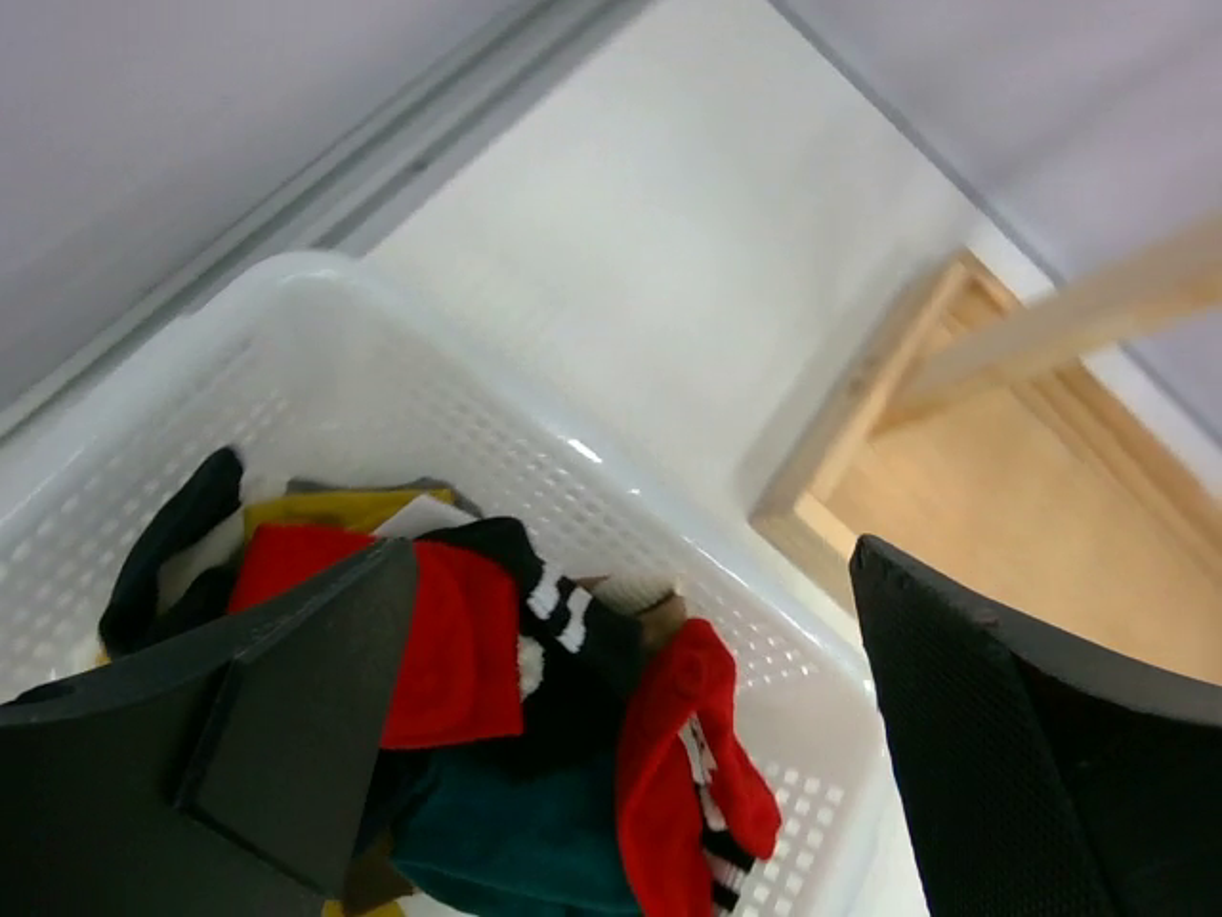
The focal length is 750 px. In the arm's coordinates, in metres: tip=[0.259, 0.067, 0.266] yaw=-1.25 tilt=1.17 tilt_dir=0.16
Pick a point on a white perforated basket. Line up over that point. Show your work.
White perforated basket: at (625, 472)
Going straight down, the gripper lands at: (493, 609)
Offset right in the image ≈ 0.055 m
Offset up in the image ≈ 0.060 m
Image right, in the arm's axes = (cos(yaw), sin(yaw)) = (cos(-1.25), sin(-1.25)) = (0.315, -0.949)
Image up, in the arm's axes = (-sin(yaw), cos(yaw)) = (0.949, 0.315)
Move = offset right × image right + offset up × image up = 0.055 × (0.315, -0.949) + 0.060 × (0.949, 0.315) = (0.074, -0.033) m
Goal = tip + move = (0.259, 0.067) + (0.074, -0.033) = (0.333, 0.034) m
Distance to move = √(0.074² + (-0.033)²) = 0.081 m
Lined up already (within 0.02 m)? 0.081 ≥ 0.02, so no
